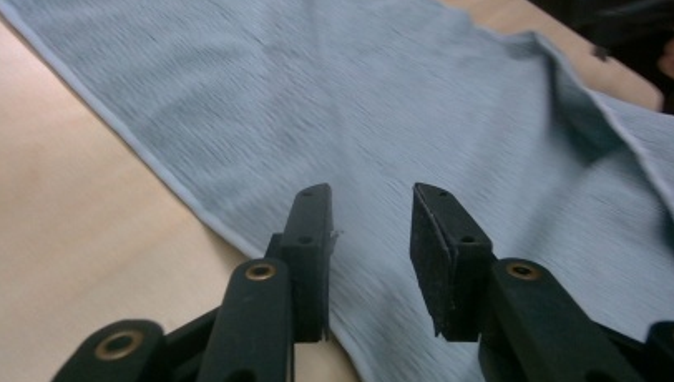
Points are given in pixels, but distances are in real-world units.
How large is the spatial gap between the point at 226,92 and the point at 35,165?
0.09 m

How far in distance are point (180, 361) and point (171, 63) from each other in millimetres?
183

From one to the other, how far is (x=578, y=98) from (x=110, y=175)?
0.34 metres

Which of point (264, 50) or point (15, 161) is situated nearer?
point (15, 161)

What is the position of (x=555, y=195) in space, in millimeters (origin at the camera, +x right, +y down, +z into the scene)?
(149, 3, 245)

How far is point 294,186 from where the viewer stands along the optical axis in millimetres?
171

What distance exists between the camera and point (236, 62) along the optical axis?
0.700 feet

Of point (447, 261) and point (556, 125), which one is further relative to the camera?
point (556, 125)

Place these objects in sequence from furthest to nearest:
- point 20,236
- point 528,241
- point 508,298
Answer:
1. point 528,241
2. point 20,236
3. point 508,298

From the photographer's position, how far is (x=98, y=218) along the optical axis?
139 mm

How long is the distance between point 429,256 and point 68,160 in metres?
0.15

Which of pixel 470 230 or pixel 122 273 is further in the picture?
pixel 122 273

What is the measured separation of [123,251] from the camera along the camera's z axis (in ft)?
0.45

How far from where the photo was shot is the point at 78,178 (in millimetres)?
146

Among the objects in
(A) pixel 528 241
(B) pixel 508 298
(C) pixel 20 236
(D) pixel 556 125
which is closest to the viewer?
(B) pixel 508 298

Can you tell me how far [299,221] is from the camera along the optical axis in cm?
8.6

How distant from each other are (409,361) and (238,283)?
10.8cm

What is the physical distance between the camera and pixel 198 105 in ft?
0.61

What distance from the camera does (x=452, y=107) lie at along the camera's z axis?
26.5 centimetres

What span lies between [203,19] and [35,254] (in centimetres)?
17.2

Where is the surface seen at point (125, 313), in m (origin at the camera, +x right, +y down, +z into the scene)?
(-0.073, 0.042, 0.124)

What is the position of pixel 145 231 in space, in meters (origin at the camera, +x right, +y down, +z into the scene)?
(-0.076, 0.016, 0.142)

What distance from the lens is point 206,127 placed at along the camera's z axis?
17.7cm
